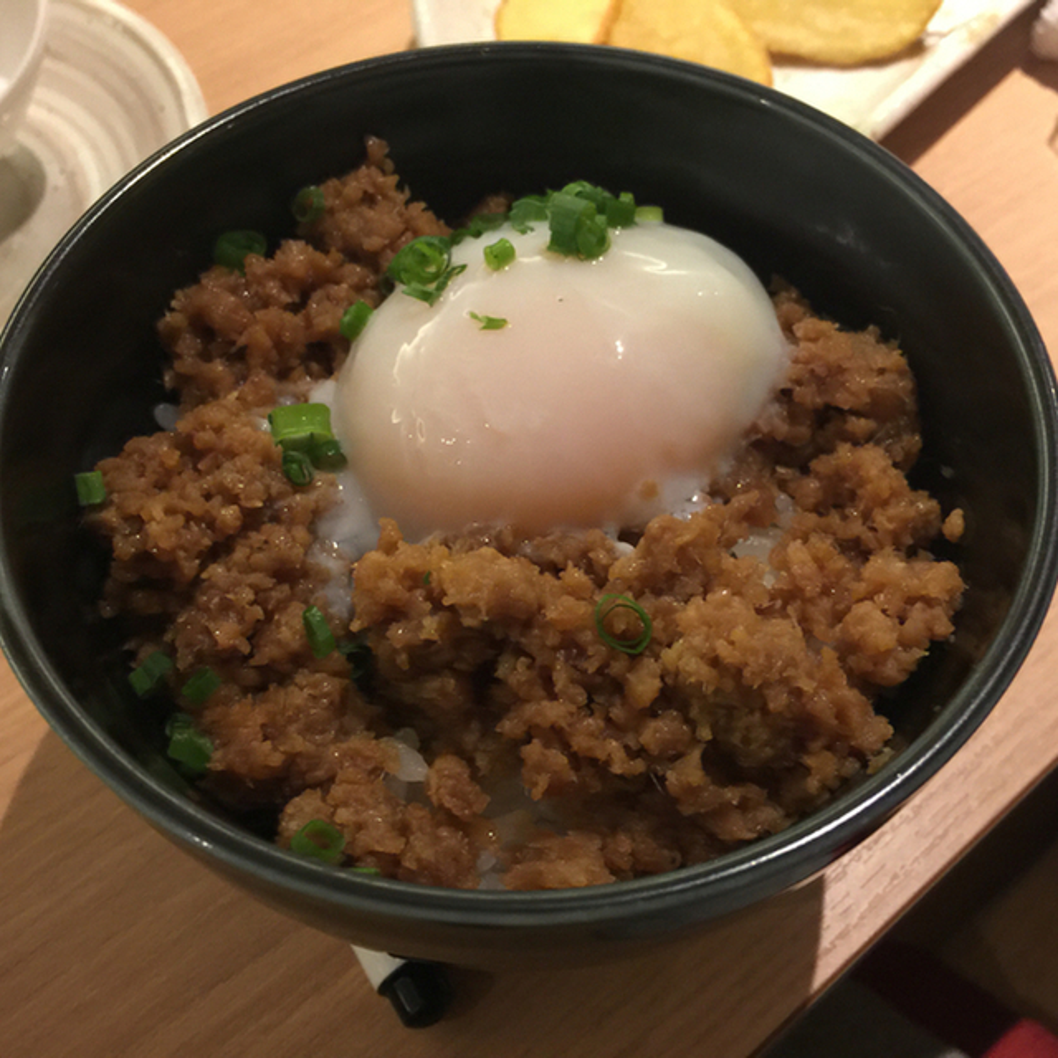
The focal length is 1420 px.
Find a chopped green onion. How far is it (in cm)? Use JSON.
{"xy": [422, 260], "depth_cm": 17.4}
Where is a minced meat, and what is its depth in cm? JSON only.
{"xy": [513, 617], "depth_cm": 15.3}
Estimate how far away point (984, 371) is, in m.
0.159
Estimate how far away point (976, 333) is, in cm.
15.9
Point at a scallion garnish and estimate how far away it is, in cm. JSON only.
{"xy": [305, 440], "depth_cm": 17.0}
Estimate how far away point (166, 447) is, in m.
0.166
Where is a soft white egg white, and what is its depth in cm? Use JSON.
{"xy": [559, 386], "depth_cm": 16.7}
